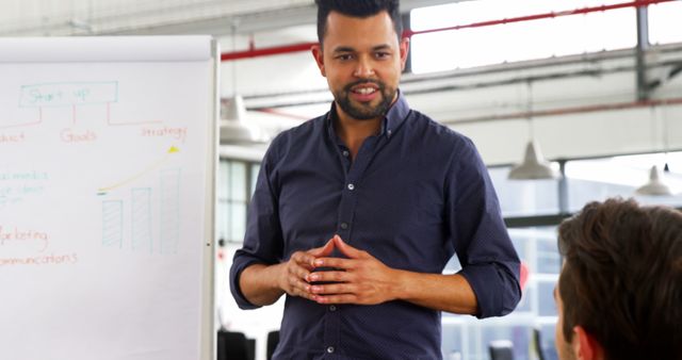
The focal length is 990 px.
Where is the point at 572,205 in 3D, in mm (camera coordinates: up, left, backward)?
(-338, -3126, -13344)

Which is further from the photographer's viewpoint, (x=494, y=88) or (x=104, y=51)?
(x=494, y=88)

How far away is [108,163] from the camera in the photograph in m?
2.70

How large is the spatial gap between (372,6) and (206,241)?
34.0 inches

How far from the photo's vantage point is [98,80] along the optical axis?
2.75 m

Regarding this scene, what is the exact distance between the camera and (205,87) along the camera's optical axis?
2.70 meters

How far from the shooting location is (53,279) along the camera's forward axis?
8.73 feet

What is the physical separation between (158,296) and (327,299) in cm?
84

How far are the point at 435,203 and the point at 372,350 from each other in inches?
13.1

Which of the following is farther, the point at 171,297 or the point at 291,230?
the point at 171,297

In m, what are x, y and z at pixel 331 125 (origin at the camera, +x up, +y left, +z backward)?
(0.12, 0.02, -2.21)

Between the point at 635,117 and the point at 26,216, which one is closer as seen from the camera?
the point at 26,216

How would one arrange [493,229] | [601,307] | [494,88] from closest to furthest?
[601,307]
[493,229]
[494,88]

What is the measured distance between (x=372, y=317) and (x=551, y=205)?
12.0 metres

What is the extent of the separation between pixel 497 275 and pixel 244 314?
12.4 m

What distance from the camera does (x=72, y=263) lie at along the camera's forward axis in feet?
8.74

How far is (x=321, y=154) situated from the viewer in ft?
7.18

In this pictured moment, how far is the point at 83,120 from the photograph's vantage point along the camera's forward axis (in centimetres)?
273

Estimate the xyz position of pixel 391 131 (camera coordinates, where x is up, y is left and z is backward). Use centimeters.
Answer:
(11, -11, -214)

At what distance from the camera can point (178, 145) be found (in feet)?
8.77

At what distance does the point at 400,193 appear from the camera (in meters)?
2.07

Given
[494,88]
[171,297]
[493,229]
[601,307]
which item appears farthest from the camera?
[494,88]

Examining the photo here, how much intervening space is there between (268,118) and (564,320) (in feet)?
38.7
